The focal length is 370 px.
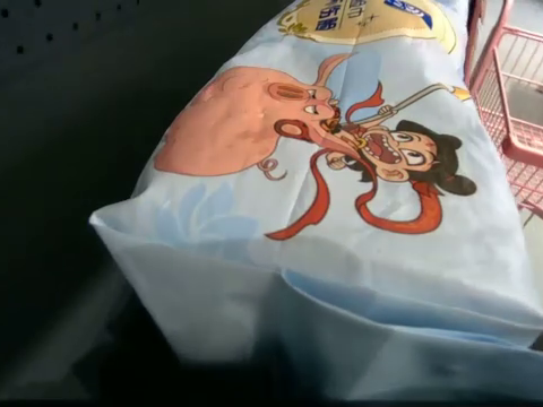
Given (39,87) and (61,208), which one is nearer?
(61,208)

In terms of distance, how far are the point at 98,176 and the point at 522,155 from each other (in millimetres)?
699

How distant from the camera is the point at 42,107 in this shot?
0.253m

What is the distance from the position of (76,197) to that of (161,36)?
0.190 meters

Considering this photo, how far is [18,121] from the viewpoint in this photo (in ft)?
0.795

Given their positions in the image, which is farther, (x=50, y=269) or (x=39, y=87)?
(x=39, y=87)

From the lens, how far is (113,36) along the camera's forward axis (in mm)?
320

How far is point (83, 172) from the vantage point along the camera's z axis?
225 mm

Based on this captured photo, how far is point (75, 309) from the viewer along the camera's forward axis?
0.567ft

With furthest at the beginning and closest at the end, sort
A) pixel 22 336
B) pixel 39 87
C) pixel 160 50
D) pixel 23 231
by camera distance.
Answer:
pixel 160 50
pixel 39 87
pixel 23 231
pixel 22 336

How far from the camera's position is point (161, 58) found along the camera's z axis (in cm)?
31.5

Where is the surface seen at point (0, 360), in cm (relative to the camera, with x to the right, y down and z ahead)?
(-11.0, 6.4, 15.7)

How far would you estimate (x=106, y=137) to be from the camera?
24.7 centimetres

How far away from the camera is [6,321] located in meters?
0.166

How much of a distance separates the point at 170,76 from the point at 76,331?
20.8 cm

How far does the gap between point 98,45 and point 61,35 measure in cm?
2.6

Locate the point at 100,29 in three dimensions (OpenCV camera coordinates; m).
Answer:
(-0.141, -0.143, 0.317)

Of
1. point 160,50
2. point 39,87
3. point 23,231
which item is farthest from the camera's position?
point 160,50

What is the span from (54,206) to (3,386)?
91 millimetres

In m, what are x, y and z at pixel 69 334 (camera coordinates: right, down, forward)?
(-0.087, 0.057, 0.165)

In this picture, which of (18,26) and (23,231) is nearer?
(23,231)

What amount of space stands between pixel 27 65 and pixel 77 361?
0.222 metres

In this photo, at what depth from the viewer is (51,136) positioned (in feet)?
0.782
